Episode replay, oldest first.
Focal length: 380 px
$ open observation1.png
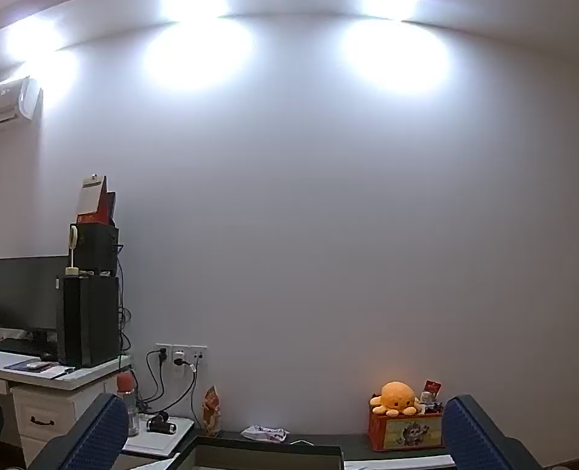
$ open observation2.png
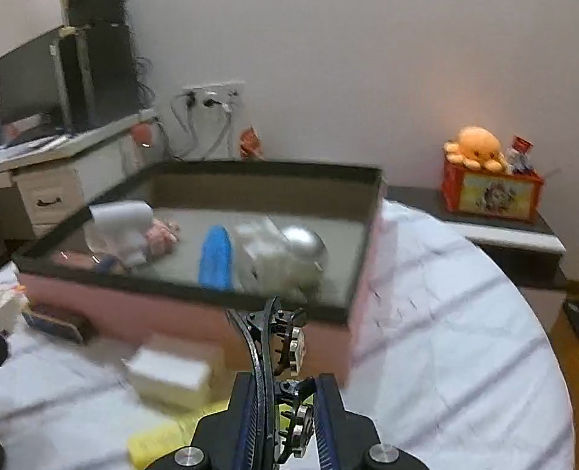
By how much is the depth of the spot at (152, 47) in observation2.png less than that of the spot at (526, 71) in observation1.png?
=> 0.52 meters
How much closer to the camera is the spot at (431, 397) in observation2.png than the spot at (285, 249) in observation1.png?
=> 1.47 meters
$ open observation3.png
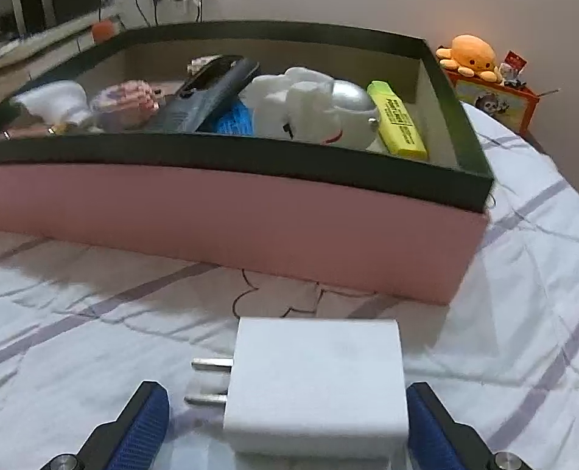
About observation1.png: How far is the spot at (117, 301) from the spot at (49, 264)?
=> roughly 0.40 meters
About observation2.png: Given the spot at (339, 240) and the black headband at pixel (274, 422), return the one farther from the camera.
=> the spot at (339, 240)
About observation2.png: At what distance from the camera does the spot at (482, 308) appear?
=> roughly 0.26 meters
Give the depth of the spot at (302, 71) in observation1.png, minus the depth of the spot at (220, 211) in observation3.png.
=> 1.67 meters
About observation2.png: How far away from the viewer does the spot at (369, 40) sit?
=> roughly 1.15 meters
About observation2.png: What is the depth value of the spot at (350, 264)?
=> roughly 0.32 meters
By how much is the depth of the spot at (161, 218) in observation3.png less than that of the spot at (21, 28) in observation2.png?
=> 1.17 meters
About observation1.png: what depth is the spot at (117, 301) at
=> roughly 1.55 meters
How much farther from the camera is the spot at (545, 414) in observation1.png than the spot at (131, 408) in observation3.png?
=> 1.41 meters
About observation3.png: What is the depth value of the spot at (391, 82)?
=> roughly 0.30 meters
